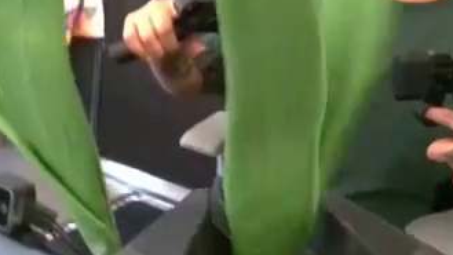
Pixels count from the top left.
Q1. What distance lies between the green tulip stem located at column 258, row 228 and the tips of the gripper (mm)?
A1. about 20 millimetres

